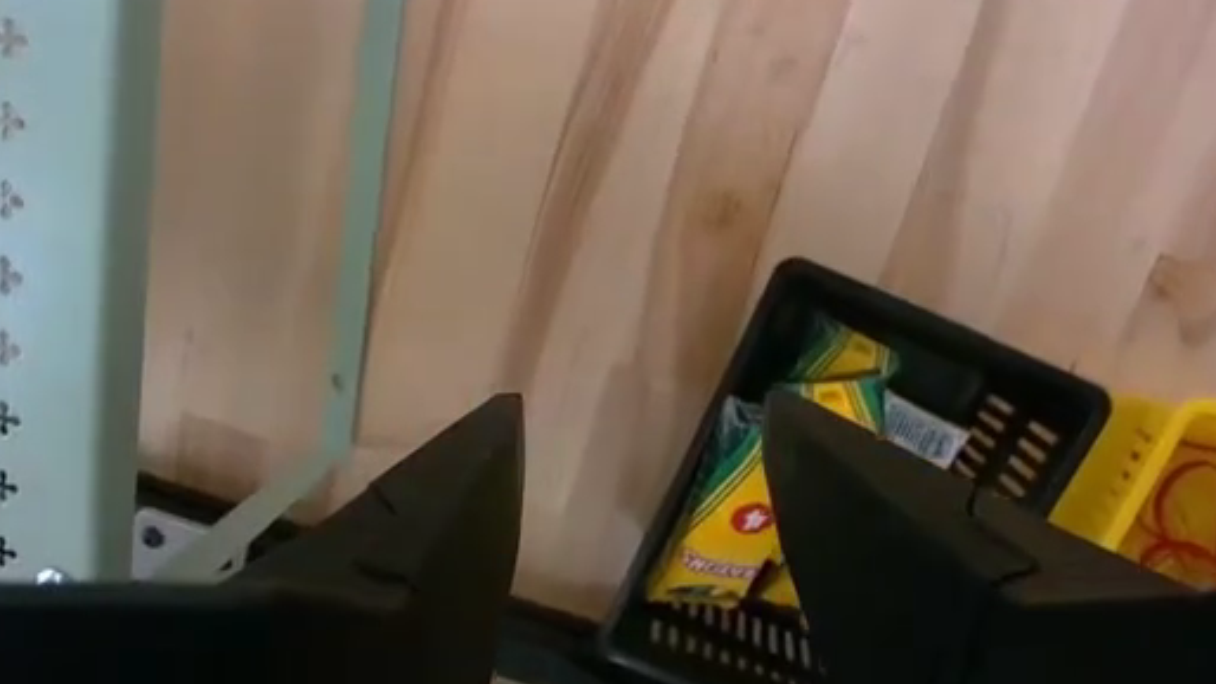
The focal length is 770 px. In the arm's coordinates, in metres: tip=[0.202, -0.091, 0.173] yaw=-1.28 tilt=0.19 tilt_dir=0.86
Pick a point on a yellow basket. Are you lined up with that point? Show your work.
Yellow basket: at (1195, 493)
Where the gripper would land: (658, 243)
Offset right in the picture ≈ 0.191 m
Offset up in the picture ≈ -0.085 m
Picture right, in the arm's axes = (cos(yaw), sin(yaw)) = (cos(-1.28), sin(-1.28)) = (0.287, -0.958)
Picture up, in the arm's axes = (-sin(yaw), cos(yaw)) = (0.958, 0.287)
Move = offset right · picture right + offset up · picture up = 0.191 · (0.287, -0.958) + (-0.085) · (0.958, 0.287) = (-0.027, -0.207) m
New position = tip + move = (0.202, -0.091) + (-0.027, -0.207) = (0.175, -0.298) m
Distance to move = √((-0.027)² + (-0.207)²) = 0.209 m
Lined up (within 0.02 m)? 0.209 ≥ 0.02, so no
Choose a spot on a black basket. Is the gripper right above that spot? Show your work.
Black basket: at (732, 656)
Where the gripper would land: (658, 243)
Offset right in the picture ≈ 0.029 m
Offset up in the picture ≈ -0.145 m
Picture right, in the arm's axes = (cos(yaw), sin(yaw)) = (cos(-1.28), sin(-1.28)) = (0.287, -0.958)
Picture up, in the arm's axes = (-sin(yaw), cos(yaw)) = (0.958, 0.287)
Move = offset right · picture right + offset up · picture up = 0.029 · (0.287, -0.958) + (-0.145) · (0.958, 0.287) = (-0.131, -0.069) m
New position = tip + move = (0.202, -0.091) + (-0.131, -0.069) = (0.071, -0.160) m
Distance to move = √((-0.131)² + (-0.069)²) = 0.148 m
Lined up (within 0.02 m)? 0.148 ≥ 0.02, so no
